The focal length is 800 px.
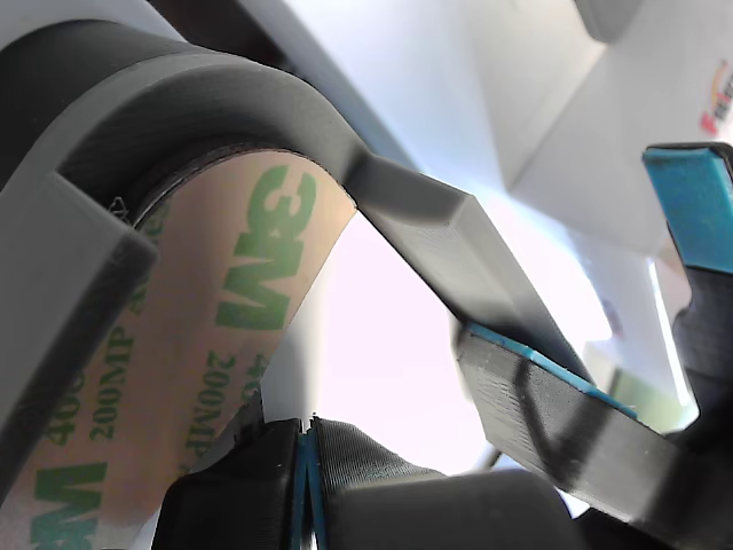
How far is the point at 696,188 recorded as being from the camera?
158 millimetres

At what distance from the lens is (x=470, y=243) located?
122 millimetres

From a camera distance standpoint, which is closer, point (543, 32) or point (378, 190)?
point (378, 190)

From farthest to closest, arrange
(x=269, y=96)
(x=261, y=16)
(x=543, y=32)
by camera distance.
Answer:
(x=543, y=32) → (x=261, y=16) → (x=269, y=96)

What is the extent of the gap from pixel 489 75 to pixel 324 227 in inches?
7.86

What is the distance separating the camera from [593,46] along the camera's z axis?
0.343 meters

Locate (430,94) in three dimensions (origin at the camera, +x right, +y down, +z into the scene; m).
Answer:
(0.019, -0.072, 0.277)

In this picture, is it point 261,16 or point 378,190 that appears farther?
point 261,16

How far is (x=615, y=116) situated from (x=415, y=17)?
12.1 centimetres

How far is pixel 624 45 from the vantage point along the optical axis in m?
0.347

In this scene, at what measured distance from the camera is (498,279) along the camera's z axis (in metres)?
0.133

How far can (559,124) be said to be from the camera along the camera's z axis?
0.342 metres

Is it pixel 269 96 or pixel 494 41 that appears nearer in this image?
pixel 269 96

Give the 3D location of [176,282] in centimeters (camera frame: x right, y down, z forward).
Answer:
(-2.7, -0.2, 10.2)

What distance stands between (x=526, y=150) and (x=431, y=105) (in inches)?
2.82

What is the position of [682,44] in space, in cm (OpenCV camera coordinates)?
(14.5, -12.0, 33.4)

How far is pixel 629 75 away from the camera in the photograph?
1.109 ft

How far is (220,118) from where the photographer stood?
0.341ft

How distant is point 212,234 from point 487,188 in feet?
0.774

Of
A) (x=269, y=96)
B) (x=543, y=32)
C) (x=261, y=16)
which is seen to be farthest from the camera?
(x=543, y=32)

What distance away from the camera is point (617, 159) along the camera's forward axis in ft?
1.057

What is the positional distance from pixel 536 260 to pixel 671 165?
21.4cm
